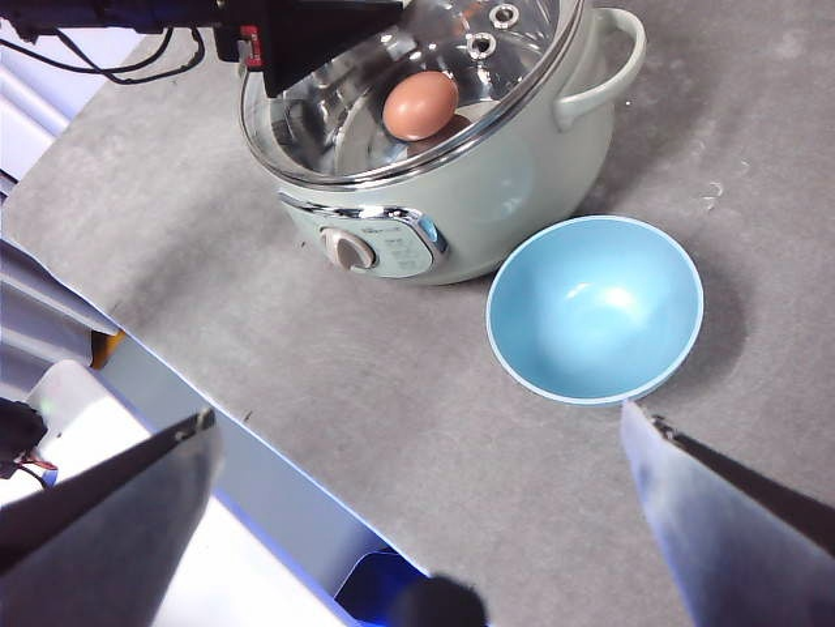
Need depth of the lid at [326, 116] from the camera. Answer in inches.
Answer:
Close to 18.1 in.
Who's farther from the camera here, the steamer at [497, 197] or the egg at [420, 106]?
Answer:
the egg
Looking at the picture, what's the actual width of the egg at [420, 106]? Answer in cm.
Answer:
Around 5.3 cm, I'd say.
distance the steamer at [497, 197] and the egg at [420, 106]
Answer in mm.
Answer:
Somewhere around 114 mm.
